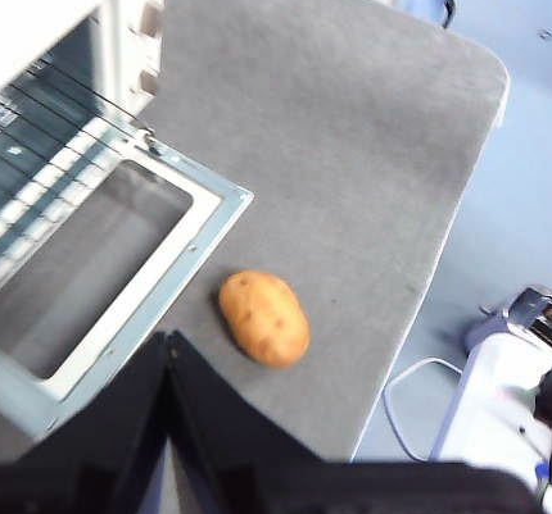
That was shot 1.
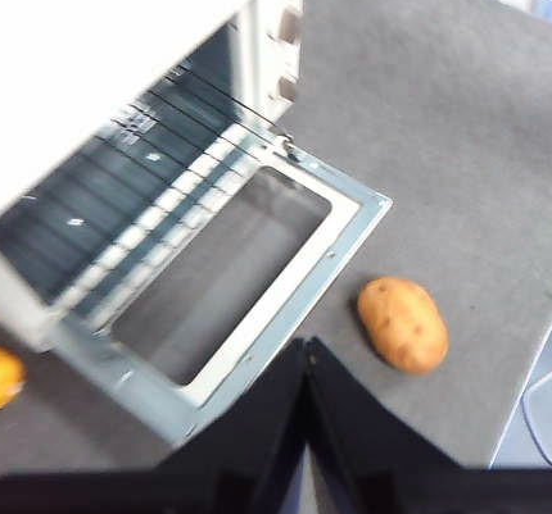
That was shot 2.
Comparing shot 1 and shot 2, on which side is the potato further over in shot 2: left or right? right
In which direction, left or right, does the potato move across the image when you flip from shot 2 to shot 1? left
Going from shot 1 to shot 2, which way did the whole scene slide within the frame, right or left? right
